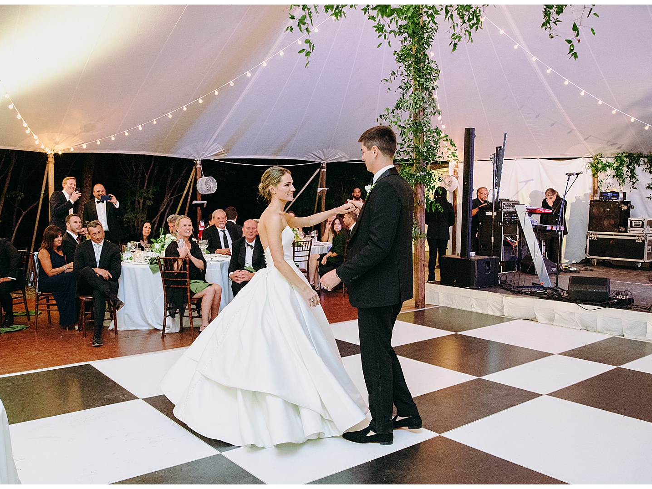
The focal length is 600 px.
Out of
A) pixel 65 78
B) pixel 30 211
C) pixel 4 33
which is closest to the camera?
pixel 4 33

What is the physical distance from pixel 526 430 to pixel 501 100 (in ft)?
23.8

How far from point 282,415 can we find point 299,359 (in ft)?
0.96

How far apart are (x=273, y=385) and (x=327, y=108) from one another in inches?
299

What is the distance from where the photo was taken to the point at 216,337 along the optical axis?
10.4ft

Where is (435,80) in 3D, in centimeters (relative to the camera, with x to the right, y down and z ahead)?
(120, -180, 658)

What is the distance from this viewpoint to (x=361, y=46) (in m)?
8.26

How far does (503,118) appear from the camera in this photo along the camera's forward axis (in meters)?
10.1

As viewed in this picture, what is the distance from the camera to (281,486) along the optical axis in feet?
8.47

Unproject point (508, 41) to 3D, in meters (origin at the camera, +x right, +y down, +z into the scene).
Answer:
(2.41, -2.69, 7.94)

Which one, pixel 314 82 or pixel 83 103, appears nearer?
pixel 83 103

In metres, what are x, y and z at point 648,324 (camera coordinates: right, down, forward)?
(2.94, 0.73, 5.51)

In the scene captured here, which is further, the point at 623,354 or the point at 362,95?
the point at 362,95

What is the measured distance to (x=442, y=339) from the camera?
17.9ft

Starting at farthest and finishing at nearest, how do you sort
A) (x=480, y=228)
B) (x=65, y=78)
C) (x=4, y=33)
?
(x=480, y=228) > (x=65, y=78) > (x=4, y=33)

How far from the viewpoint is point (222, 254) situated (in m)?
6.99

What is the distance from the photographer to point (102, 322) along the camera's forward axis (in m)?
5.41

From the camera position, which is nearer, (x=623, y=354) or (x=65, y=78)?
(x=623, y=354)

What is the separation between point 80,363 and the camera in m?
4.61

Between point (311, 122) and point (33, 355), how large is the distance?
21.6 feet

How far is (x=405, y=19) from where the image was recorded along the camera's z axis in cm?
587

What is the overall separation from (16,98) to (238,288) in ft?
11.2

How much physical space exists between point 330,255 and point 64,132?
3.90m
